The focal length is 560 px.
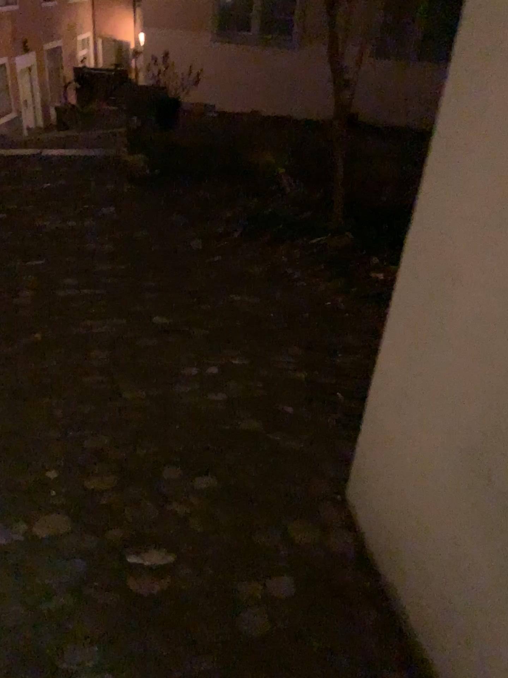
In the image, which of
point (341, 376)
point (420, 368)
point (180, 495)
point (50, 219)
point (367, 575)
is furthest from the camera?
point (50, 219)

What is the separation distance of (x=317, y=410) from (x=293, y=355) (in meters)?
0.44

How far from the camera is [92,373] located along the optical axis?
7.49 feet

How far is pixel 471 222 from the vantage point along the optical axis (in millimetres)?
1020

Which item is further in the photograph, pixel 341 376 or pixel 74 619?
pixel 341 376

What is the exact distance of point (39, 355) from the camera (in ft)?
7.81

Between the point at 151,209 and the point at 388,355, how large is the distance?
350cm

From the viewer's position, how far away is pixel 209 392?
224 cm

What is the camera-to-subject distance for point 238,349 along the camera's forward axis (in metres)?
2.58

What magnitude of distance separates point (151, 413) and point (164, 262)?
1611 mm

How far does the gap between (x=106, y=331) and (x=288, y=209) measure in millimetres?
2323

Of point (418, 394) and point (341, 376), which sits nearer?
point (418, 394)

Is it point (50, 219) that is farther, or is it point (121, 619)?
point (50, 219)

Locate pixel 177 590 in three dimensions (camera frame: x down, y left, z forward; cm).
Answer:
(65, 19, 142)

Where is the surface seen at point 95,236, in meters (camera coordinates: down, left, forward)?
(-0.65, 1.07, 3.83)

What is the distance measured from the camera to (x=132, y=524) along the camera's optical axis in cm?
160

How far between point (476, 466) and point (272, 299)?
7.13ft

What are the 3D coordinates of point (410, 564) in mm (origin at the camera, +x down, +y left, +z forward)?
(538, -364, 1306)

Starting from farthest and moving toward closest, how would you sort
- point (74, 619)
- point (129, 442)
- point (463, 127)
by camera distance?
point (129, 442)
point (74, 619)
point (463, 127)

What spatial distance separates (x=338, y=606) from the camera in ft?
4.66

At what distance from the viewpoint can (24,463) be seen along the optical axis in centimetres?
178

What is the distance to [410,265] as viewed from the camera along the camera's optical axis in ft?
4.08

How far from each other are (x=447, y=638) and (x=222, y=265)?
2.68 m
